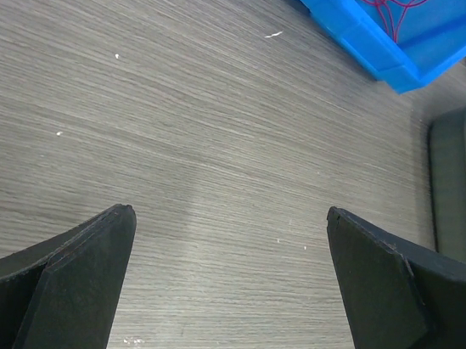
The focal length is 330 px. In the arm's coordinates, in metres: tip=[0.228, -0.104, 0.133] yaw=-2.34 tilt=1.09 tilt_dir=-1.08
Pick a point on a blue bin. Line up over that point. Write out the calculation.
Blue bin: pixel (442, 30)
Spot straight below the gripper: (150, 216)
Offset right in the image: about 0.293 m
Offset up in the image: about 0.203 m
Image right, in the arm's axes = (cos(yaw), sin(yaw)) = (cos(-2.34), sin(-2.34)) = (-0.696, -0.718)
Image up, in the arm's axes = (-sin(yaw), cos(yaw)) = (0.718, -0.696)
Move = offset right * image right + offset up * image up = 0.293 * (-0.696, -0.718) + 0.203 * (0.718, -0.696) = (-0.058, -0.352) m
Goal = tip + move = (0.228, -0.104) + (-0.058, -0.352) = (0.170, -0.456) m
Length of the move = sqrt((-0.058)^2 + (-0.352)^2) = 0.357 m
Lined up already (within 0.02 m)? 0.357 >= 0.02, so no
